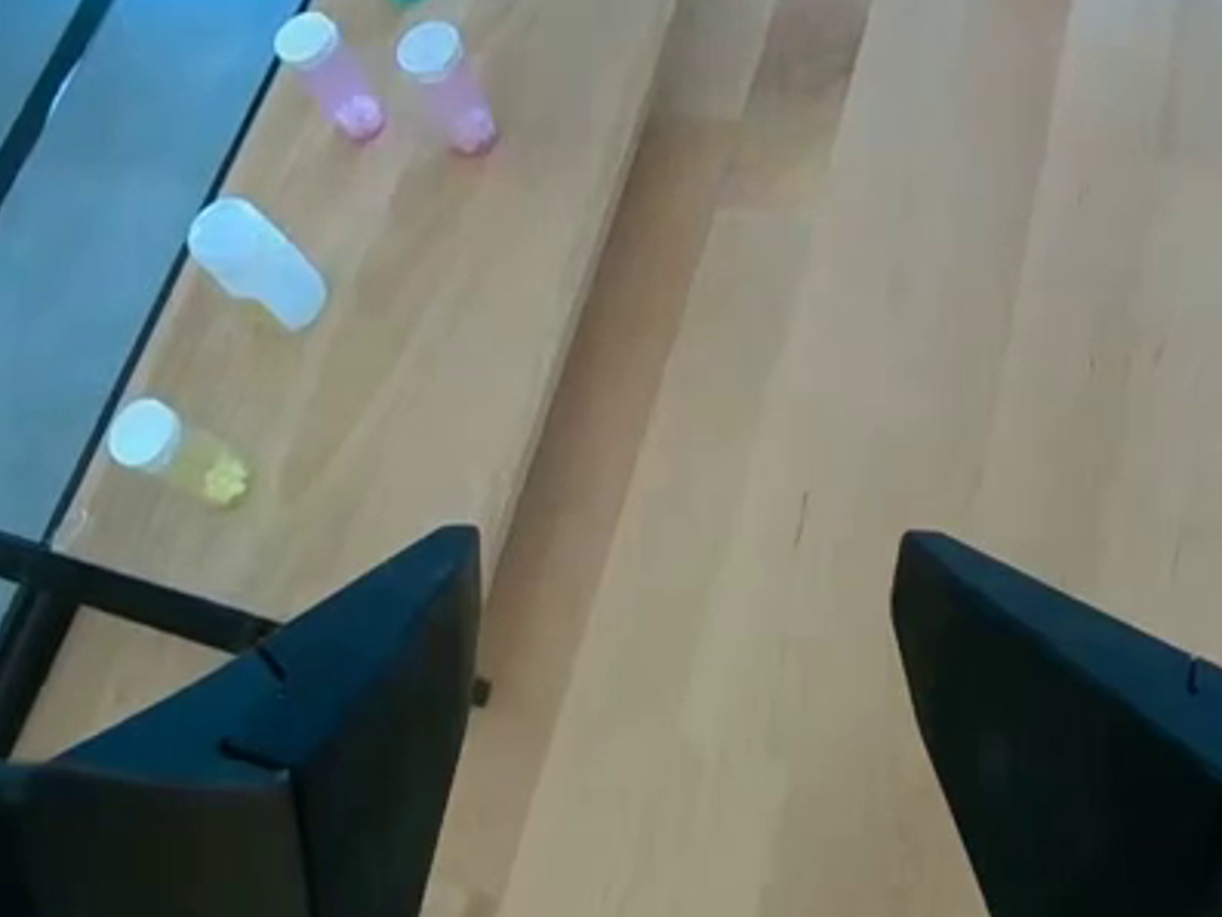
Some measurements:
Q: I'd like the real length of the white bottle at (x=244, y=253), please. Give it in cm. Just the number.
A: 6.6
